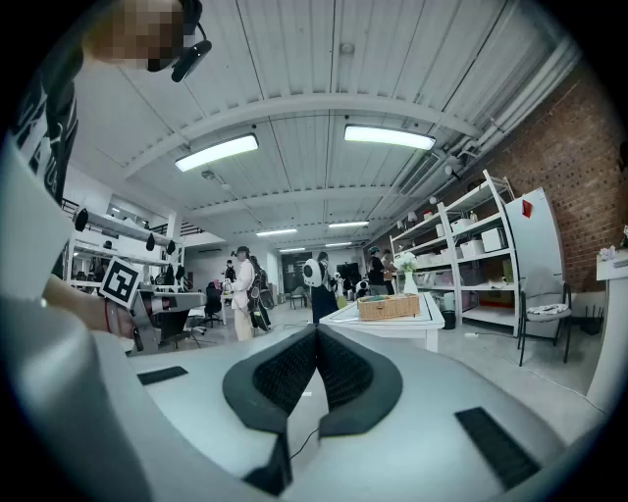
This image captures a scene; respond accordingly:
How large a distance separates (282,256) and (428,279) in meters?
4.81

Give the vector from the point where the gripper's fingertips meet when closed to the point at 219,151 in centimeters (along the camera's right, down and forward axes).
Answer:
(-117.3, -126.9, 128.9)

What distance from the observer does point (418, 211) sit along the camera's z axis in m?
3.52

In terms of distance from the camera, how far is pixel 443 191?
2502 millimetres

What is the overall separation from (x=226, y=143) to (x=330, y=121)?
1.32 m

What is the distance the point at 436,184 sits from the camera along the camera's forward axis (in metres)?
2.46

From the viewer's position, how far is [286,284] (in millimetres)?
5434

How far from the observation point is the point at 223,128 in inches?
55.60

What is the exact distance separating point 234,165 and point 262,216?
80.42 inches

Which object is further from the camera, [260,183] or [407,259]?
[260,183]

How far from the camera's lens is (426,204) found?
316.9 centimetres

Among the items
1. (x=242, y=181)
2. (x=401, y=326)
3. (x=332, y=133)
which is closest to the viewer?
(x=401, y=326)

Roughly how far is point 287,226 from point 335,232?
6.000 ft

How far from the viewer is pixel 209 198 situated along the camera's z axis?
286.0 cm

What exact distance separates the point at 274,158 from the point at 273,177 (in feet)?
1.70

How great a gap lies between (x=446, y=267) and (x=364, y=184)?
92.99 inches

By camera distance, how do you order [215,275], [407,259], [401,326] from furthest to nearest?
[215,275] → [407,259] → [401,326]

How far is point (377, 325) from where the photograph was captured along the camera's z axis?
59.9cm

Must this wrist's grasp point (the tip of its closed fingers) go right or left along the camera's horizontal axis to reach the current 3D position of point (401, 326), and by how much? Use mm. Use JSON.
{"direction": "right", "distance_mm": 365}

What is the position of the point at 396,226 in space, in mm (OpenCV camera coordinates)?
(2832, -878, 4824)

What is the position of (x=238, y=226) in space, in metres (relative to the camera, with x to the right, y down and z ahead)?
(-2.577, -0.821, 4.531)

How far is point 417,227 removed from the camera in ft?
9.30

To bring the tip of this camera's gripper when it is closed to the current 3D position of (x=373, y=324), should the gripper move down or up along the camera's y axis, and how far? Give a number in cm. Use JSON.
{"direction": "down", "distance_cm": 28.2}

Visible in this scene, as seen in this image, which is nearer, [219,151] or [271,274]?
[219,151]

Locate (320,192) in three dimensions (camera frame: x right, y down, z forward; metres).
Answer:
(0.079, -1.303, 3.122)

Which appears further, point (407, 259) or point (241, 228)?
point (241, 228)

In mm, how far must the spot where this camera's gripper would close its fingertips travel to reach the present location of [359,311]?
682
